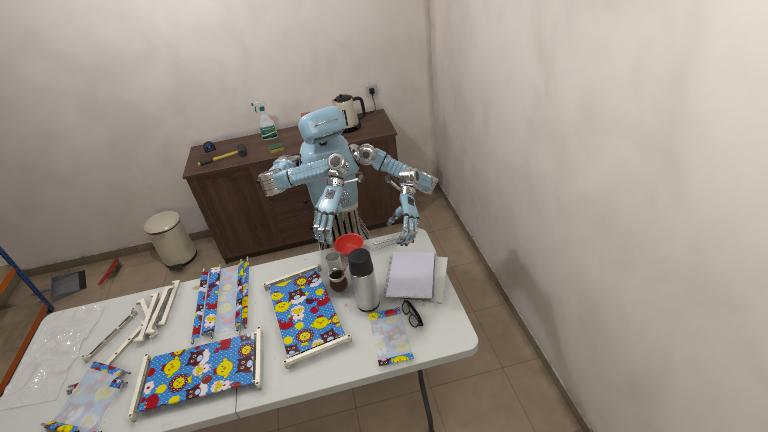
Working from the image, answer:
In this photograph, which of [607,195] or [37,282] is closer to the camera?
[607,195]

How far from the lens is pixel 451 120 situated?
9.679 ft

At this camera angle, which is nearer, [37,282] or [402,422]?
[402,422]

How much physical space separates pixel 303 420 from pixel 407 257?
3.386 ft

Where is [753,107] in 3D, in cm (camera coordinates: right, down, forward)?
(78.1, -22.9, 91.6)

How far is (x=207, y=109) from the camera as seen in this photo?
294.2 cm

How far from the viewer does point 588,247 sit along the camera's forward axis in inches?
64.95

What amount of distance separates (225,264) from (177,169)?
2.535 feet

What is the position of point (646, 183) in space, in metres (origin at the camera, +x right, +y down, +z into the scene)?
(0.772, -0.096, 1.274)

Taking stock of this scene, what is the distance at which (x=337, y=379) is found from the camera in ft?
5.072

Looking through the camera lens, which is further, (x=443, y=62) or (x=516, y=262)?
(x=443, y=62)

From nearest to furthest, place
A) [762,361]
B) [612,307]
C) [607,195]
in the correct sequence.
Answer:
[762,361] < [607,195] < [612,307]

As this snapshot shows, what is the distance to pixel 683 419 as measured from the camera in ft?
4.407

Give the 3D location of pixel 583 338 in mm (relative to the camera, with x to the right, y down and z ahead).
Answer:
(848, 521, 1842)

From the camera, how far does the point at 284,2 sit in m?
2.670

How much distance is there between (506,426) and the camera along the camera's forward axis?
207.6 centimetres

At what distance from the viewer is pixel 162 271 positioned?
3.253m

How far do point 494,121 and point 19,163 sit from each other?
3.064 meters

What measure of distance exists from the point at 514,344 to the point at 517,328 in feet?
0.374

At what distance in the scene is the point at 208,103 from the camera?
2920 mm

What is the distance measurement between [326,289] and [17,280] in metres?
2.928

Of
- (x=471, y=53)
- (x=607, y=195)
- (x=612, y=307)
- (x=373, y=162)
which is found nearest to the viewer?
(x=607, y=195)

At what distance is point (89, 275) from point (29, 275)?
0.508m
